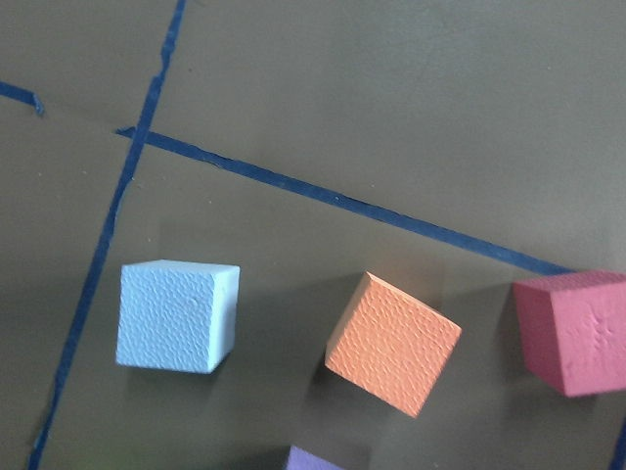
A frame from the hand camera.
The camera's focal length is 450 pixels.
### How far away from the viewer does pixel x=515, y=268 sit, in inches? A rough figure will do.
Roughly 13 in.

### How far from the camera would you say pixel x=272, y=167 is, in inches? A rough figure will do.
I'd estimate 13 in.

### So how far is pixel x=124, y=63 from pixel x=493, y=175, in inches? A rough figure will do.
That's roughly 11 in.

